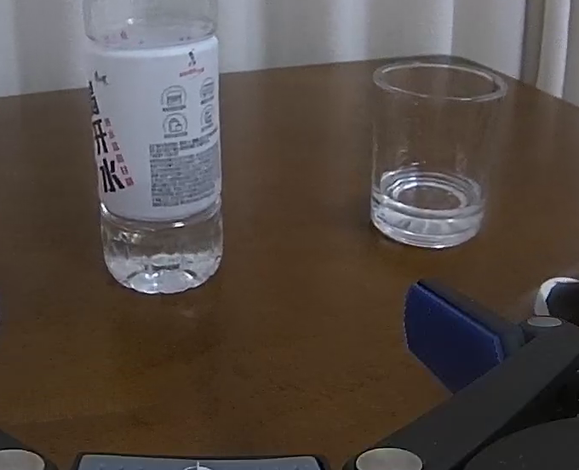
Let me know the depth of the spot at pixel (414,160). Use centimeters. Digits only. 32.6
Is a bottle visible? yes
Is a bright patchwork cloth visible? no
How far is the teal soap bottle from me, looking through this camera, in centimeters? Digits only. can't see any teal soap bottle
dist the spot at pixel (409,377) to the spot at pixel (508,111), in centimeters? Digits only. 36.1
